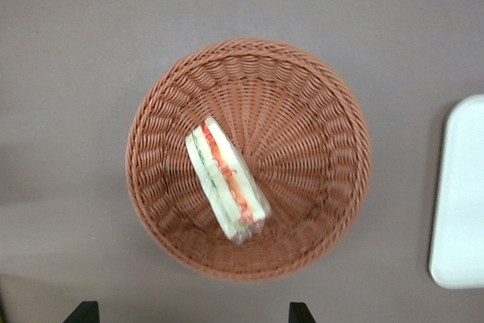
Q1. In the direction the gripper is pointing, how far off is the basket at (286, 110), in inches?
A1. 10.4 in

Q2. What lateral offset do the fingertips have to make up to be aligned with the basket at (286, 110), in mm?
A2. 96 mm to the right

